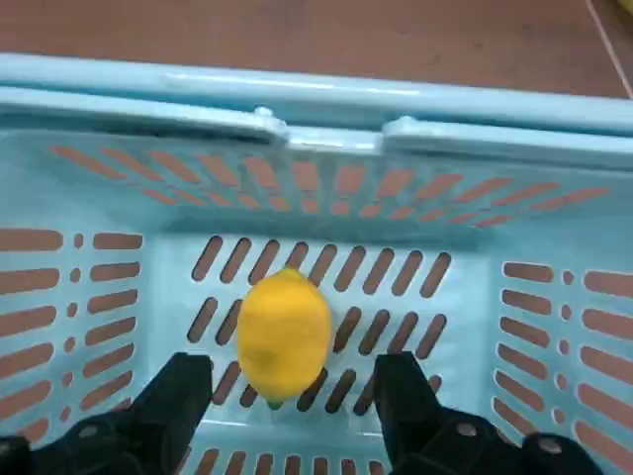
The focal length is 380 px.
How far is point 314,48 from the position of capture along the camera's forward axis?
294mm

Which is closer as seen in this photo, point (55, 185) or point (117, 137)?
point (117, 137)

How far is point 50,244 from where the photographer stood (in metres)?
0.189

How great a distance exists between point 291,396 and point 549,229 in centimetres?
18.4

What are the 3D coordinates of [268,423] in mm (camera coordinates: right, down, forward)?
(-39, 138, 290)

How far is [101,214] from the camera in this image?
22.1 cm

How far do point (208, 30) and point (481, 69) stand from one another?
21.4cm

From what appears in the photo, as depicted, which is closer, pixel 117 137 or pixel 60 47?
pixel 117 137

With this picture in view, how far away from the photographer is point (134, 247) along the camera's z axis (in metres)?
0.262

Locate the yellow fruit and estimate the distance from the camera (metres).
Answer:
[283, 332], 0.234 metres

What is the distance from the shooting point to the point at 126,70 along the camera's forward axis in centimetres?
11.5

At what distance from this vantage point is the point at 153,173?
183mm

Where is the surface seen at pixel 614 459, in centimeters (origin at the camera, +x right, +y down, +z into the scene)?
(13.6, 10.0, 17.5)

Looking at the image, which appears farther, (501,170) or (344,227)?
(344,227)

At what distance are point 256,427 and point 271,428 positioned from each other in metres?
0.011

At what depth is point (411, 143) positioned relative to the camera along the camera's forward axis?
0.122 meters

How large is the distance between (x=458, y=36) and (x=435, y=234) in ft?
0.507

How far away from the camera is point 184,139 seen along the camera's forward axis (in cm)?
12.9
